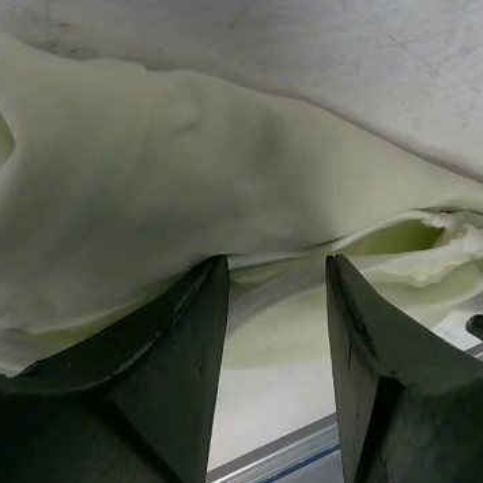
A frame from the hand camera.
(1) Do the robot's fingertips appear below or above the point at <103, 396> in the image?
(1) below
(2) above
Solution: 2
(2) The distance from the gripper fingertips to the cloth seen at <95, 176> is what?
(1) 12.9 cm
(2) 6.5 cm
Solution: 2
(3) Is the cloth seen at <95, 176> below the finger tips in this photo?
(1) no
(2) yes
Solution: 1
